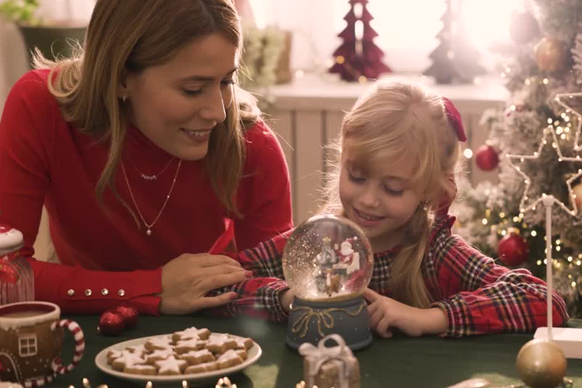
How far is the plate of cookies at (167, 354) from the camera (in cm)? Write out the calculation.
Edge pixels: (96, 366), (260, 347)
Real size ≈ 22.5 cm
Apparent size = √((260 − 96)² + (366 − 347)²) = 165 px
Focal length ≈ 920 px
Depth = focal length × real size / apparent size = 920 × 22.5 / 165 = 125.5 cm
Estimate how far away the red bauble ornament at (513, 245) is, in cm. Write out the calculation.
Edge pixels: (513, 228), (513, 267)
Real size ≈ 11.4 cm
Apparent size = 267 − 228 = 39 px
Depth = focal length × real size / apparent size = 920 × 11.4 / 39 = 268.9 cm
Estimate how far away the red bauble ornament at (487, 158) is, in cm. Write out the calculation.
Edge pixels: (487, 144), (487, 171)
Real size ≈ 8.5 cm
Apparent size = 171 − 144 = 27 px
Depth = focal length × real size / apparent size = 920 × 8.5 / 27 = 289.6 cm
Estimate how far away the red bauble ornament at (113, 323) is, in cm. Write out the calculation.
Edge pixels: (98, 323), (125, 323)
Real size ≈ 4.3 cm
Apparent size = 125 − 98 = 27 px
Depth = focal length × real size / apparent size = 920 × 4.3 / 27 = 146.5 cm
